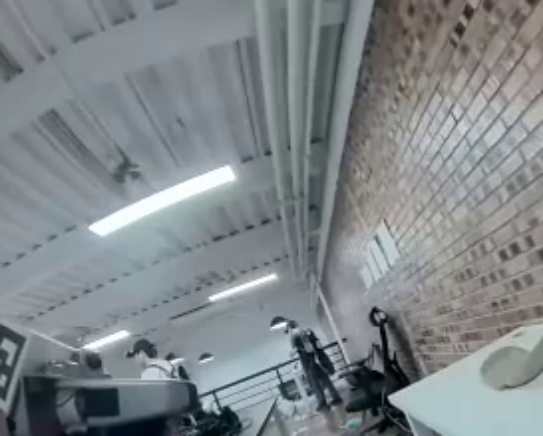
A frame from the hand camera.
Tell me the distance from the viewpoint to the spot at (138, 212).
About 233.6 centimeters.

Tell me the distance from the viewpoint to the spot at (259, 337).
About 468.0 centimeters.

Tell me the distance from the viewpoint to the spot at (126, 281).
About 443.3 centimeters.

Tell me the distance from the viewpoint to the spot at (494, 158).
About 83.8 centimeters.

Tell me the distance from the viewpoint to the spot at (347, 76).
About 192.0 centimeters.

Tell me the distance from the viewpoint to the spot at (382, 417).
About 203.6 centimeters.

